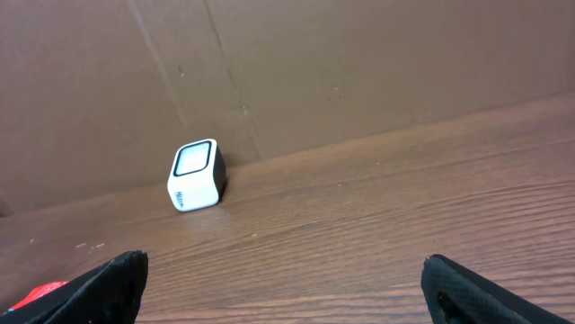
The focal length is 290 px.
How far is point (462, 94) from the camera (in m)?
0.563
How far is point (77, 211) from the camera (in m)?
0.708
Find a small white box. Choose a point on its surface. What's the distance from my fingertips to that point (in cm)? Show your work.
Where the fingertips would meet: pixel (284, 268), depth ≈ 9.5 cm
Small white box: pixel (196, 181), depth ≈ 52.1 cm
Ahead = object depth − fingertip depth = 52.1 − 9.5 = 42.6 cm
Right of the fingertips ≈ -15.8 cm
Down from the fingertips ≈ 0.2 cm
Distance = √(ahead² + right² + down²) = √(42.6² + (-15.8)² + 0.2²) = 45.4 cm
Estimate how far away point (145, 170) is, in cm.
72.1
